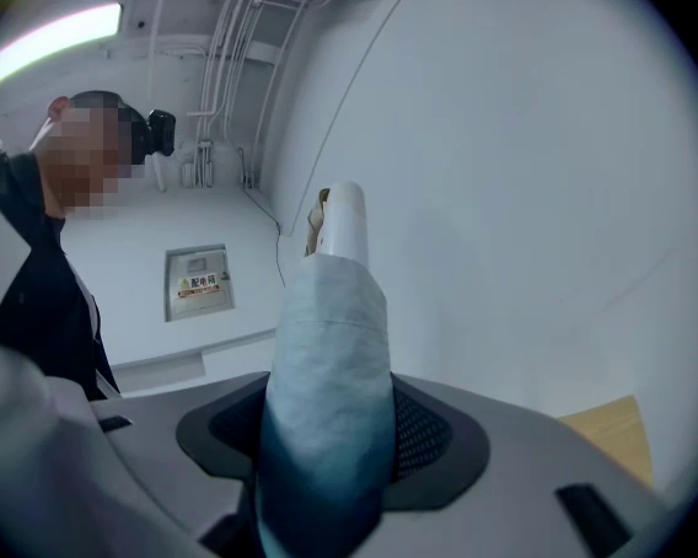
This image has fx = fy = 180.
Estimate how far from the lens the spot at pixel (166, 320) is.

roughly 0.840 meters

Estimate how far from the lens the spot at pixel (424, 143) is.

roughly 0.494 meters

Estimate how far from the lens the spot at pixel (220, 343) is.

roughly 0.952 meters

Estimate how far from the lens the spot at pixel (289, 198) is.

roughly 1.341 meters

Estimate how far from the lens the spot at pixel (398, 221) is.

roughly 0.636 meters

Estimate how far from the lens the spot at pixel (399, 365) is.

roughly 0.715 meters

